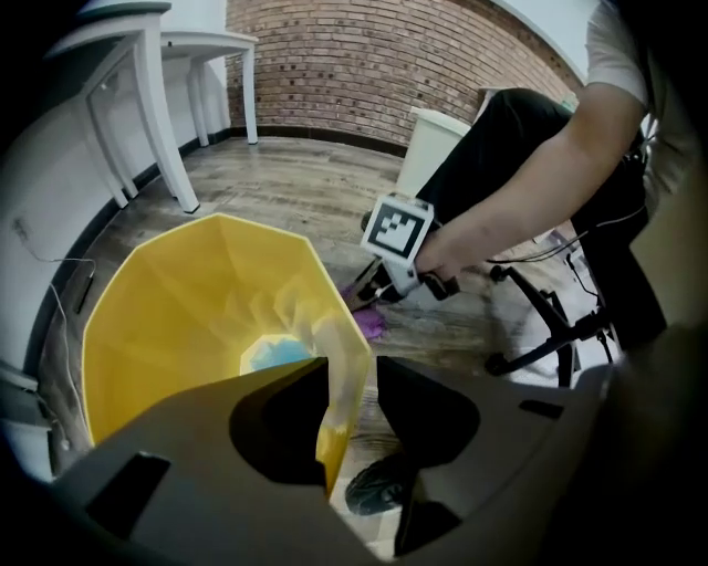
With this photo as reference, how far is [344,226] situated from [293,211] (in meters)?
0.196

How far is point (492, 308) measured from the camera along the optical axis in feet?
1.626

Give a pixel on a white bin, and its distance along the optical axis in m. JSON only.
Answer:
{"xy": [437, 149], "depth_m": 0.558}

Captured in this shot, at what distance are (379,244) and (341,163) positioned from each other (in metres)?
0.952

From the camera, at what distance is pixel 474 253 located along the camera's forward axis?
6.85 inches

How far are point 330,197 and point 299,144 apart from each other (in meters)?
0.775

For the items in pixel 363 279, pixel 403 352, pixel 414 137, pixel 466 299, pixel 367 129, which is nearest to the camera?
pixel 363 279

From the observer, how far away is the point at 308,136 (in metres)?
1.059

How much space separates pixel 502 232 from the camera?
0.489 feet

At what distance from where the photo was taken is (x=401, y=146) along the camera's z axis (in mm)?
1064

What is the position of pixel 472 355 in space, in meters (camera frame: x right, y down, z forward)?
(0.341, 0.220, 0.393)

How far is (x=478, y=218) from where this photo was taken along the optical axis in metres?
0.159

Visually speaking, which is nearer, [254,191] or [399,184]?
[254,191]

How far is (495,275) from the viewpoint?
56.4 cm

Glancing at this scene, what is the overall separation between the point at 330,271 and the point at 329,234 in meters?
0.145

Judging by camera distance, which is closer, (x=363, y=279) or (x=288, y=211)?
(x=363, y=279)

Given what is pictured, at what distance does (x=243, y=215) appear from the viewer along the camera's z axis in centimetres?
51.7

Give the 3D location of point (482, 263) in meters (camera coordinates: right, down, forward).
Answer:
(0.562, -0.066, 0.618)
